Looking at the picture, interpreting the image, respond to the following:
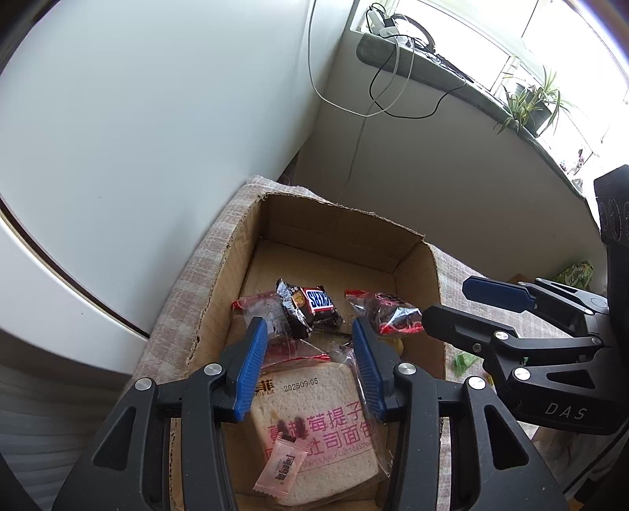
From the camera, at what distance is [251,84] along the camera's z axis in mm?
189

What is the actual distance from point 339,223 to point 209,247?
0.430 ft

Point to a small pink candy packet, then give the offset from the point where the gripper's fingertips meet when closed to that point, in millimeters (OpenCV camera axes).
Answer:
(280, 466), offset (-18, 92, -22)

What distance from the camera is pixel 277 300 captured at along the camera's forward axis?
0.164 metres

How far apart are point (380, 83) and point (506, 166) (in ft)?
1.320

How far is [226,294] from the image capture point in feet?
0.564

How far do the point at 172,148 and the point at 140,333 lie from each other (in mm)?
161

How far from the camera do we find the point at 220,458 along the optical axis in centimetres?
4.3

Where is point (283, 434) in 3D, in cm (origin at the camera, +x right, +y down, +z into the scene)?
(-1.6, 10.9, 12.2)

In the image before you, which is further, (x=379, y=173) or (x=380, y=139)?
(x=379, y=173)

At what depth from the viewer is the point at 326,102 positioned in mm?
524

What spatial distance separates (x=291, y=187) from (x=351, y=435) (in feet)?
0.887

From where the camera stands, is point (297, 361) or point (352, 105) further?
point (352, 105)

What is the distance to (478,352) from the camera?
0.284 ft

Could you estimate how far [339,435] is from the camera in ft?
0.413

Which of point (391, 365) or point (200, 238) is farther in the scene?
point (200, 238)

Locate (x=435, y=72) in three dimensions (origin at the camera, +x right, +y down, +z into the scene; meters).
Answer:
(0.282, -0.423, 0.361)

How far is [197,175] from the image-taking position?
18.8 centimetres

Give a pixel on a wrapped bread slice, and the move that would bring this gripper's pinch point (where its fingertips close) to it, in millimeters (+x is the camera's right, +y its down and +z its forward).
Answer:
[315,429], offset (4, 72, -4)
